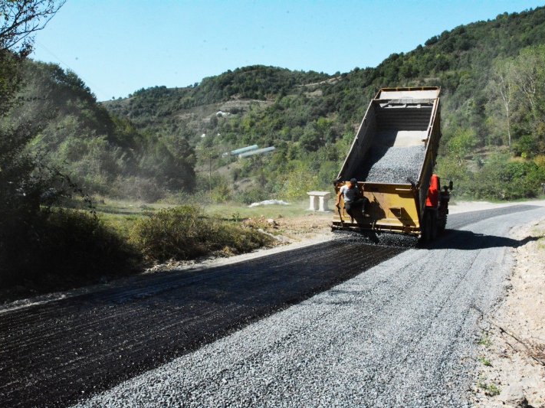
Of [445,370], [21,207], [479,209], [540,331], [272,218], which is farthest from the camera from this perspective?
[479,209]

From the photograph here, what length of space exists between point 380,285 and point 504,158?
4657 cm

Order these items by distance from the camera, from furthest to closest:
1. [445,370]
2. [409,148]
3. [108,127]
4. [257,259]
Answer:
1. [108,127]
2. [409,148]
3. [257,259]
4. [445,370]

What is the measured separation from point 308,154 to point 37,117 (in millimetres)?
50074

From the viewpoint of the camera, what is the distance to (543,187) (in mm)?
38410

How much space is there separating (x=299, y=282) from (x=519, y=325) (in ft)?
11.0

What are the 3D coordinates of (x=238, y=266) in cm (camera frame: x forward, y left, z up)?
(921, 69, -127)

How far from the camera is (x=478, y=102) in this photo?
2418 inches

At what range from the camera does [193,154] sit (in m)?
55.0

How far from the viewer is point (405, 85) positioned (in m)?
77.3

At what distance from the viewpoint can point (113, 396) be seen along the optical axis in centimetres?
382

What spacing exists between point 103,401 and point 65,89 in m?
44.4

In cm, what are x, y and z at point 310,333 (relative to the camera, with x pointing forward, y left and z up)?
(534, -44, -153)

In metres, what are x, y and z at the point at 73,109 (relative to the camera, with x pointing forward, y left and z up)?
(42.17, 18.48, 8.85)

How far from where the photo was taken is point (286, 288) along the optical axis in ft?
24.3

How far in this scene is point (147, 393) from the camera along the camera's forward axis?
12.8ft

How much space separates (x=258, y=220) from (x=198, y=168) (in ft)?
153

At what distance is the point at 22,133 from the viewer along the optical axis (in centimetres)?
855

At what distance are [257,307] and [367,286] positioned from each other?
7.03 feet

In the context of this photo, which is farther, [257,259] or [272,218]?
[272,218]

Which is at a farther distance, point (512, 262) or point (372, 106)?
point (372, 106)

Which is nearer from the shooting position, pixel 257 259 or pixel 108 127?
pixel 257 259

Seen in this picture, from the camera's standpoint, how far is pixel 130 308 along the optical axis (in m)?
6.17
